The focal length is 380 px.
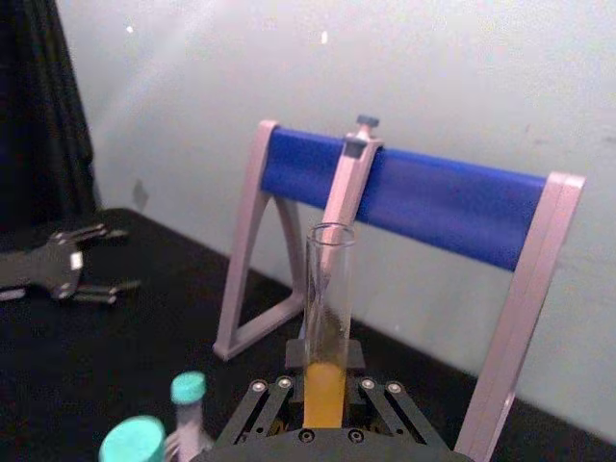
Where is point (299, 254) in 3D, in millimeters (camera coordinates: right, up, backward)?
(-8, -31, -512)

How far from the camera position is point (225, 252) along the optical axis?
0.704 meters

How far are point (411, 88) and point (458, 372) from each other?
1.106 ft

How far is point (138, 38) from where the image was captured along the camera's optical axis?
676 millimetres

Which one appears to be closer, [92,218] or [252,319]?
[252,319]

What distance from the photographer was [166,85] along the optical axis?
2.186 ft

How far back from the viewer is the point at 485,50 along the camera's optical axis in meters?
0.349

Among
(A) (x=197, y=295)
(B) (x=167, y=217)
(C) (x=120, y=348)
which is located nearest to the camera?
(C) (x=120, y=348)

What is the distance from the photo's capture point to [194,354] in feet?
1.501

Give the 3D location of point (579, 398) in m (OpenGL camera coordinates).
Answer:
(0.282, -0.173, -0.387)

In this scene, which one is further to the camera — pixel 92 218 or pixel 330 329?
pixel 92 218

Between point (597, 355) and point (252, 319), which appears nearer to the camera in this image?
point (597, 355)

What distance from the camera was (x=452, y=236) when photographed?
11.42 inches

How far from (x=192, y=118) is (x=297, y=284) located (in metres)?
0.344

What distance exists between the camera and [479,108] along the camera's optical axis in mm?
366

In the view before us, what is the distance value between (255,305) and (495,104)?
39.9 centimetres

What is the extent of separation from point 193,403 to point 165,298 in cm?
32.9

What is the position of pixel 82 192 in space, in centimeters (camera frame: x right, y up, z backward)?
(-55.6, 9.8, -93.7)

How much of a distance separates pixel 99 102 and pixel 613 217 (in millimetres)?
916

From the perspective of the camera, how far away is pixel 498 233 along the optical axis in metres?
0.270

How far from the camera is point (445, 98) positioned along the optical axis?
0.384 meters

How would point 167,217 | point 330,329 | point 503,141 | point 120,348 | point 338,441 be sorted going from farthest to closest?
point 167,217
point 120,348
point 503,141
point 330,329
point 338,441

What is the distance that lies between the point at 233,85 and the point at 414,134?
0.296 meters
